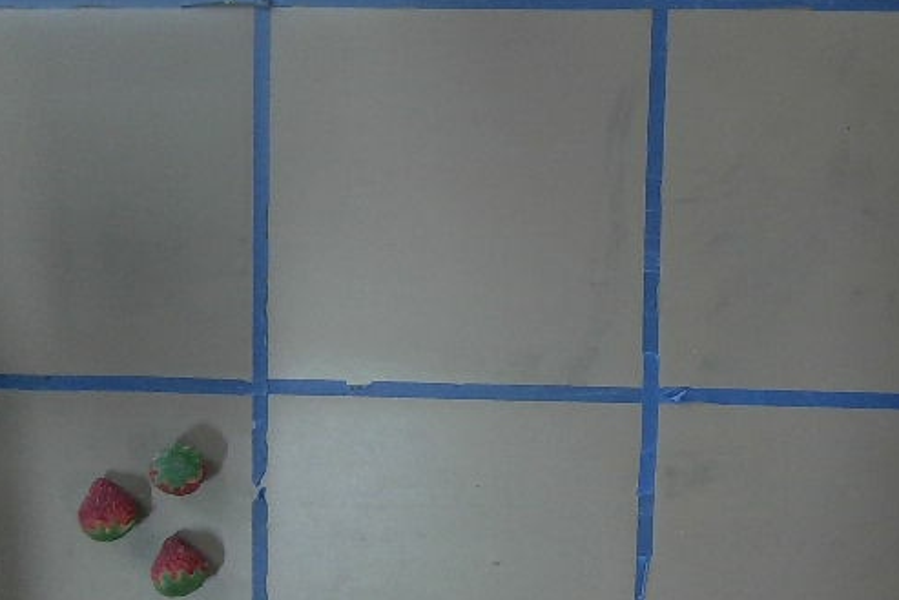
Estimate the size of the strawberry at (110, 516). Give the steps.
Physical size: about 3.4 cm
Edges: (87, 493), (126, 532)
Size in pixels = sqrt((126 - 87)^2 + (532 - 493)^2) = 55 px
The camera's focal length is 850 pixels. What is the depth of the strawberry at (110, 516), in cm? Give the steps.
Depth = focal length * physical size / size in pixels = 850 * 3.4 / 55 = 52.5 cm
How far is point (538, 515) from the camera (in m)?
0.532
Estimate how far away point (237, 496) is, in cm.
53.8
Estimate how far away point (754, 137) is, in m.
0.512
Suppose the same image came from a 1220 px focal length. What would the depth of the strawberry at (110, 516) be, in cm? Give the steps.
Depth = focal length * physical size / size in pixels = 1220 * 3.4 / 55 = 75.4 cm
